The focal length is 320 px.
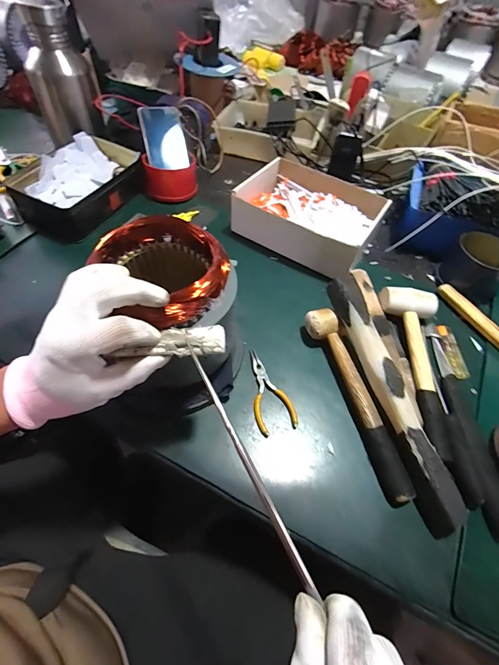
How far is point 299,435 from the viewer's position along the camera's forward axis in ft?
1.34

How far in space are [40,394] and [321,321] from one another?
34.6 centimetres

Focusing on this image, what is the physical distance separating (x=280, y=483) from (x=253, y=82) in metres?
1.02

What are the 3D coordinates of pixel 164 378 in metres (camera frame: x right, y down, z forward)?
(-0.106, 0.057, 0.401)

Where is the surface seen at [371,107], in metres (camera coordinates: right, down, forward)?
(0.270, -0.497, 0.711)

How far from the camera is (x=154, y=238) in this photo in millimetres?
364

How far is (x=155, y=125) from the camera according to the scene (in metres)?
0.67

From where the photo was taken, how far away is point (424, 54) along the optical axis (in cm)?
79.9

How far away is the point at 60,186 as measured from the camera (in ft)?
1.97

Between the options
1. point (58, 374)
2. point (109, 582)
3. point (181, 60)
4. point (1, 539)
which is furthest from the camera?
point (181, 60)

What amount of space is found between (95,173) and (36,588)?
2.172ft

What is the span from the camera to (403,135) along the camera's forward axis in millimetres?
726

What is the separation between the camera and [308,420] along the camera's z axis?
0.42 meters

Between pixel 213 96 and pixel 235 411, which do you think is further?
pixel 213 96

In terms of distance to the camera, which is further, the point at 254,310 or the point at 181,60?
the point at 181,60

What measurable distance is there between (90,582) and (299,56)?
5.069 feet

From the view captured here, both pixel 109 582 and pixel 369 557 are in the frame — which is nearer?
pixel 369 557

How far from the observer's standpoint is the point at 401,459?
14.78 inches

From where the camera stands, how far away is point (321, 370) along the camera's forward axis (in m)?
0.47

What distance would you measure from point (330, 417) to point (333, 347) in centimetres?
9.8

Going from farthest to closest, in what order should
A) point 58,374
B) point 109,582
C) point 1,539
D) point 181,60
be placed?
point 181,60, point 109,582, point 1,539, point 58,374

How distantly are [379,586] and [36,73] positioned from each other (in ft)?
3.32

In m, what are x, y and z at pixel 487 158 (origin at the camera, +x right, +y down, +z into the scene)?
(0.477, -0.349, 0.644)
